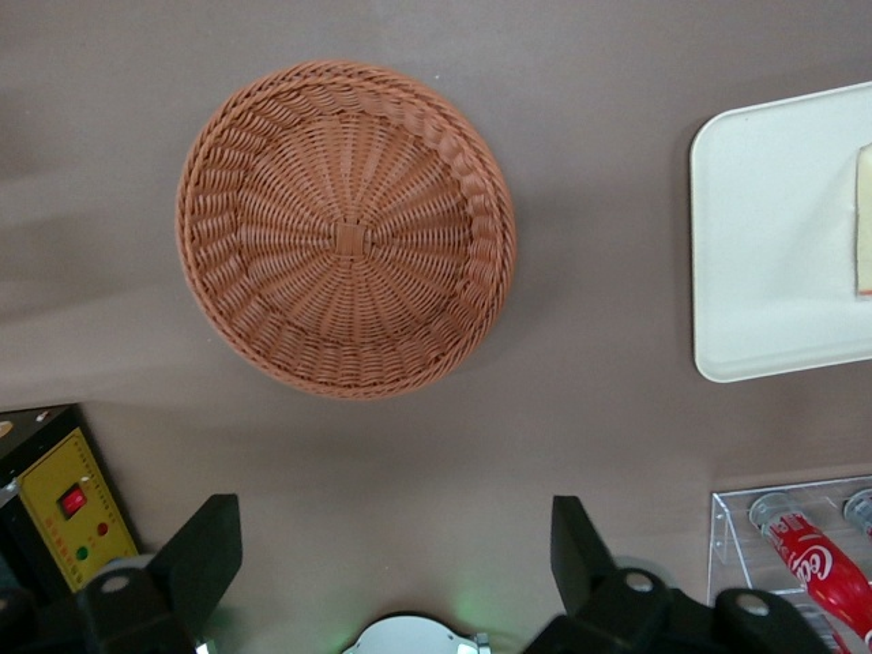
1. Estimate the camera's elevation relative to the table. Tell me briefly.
The camera is 501 mm above the table.
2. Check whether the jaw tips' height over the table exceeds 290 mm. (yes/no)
yes
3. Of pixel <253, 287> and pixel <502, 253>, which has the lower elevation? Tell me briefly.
The one that's lower is pixel <253, 287>.
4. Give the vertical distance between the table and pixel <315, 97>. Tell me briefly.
Pixel <315, 97> is 42 mm above the table.
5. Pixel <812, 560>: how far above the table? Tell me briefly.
Measured up from the table, pixel <812, 560> is at 103 mm.
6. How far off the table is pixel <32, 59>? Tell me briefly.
Measured up from the table, pixel <32, 59> is at 0 mm.
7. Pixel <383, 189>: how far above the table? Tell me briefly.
Pixel <383, 189> is 15 mm above the table.
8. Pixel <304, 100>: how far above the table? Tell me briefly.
Relative to the table, the height of pixel <304, 100> is 38 mm.
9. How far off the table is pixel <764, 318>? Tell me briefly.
Relative to the table, the height of pixel <764, 318> is 0 mm.
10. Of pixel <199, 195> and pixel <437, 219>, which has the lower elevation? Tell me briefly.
Of pixel <199, 195> and pixel <437, 219>, pixel <437, 219> is lower.
